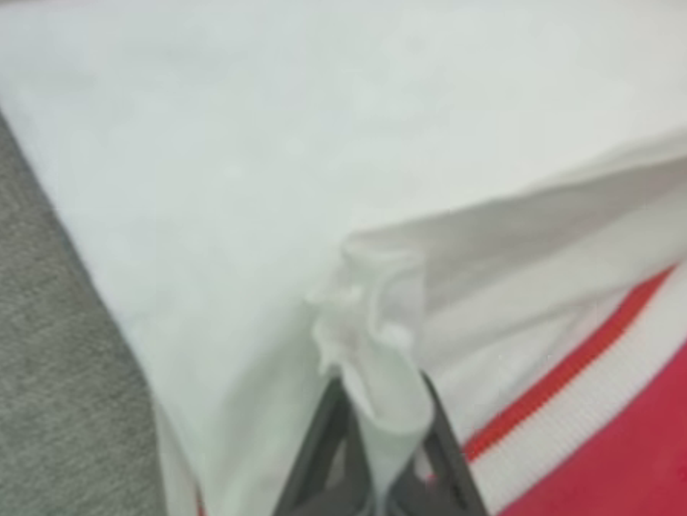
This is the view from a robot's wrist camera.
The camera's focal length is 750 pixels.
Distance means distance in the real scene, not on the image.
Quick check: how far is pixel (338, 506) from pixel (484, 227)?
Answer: 5.4 cm
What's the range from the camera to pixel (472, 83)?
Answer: 12.7 cm
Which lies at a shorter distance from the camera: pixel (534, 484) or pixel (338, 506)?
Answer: pixel (338, 506)
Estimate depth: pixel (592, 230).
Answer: 12.3 cm
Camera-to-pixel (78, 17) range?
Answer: 12.1 cm
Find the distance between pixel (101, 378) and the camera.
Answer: 11.8 cm
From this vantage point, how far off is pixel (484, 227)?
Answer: 11.6 cm
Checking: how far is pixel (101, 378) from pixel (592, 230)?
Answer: 8.3 cm
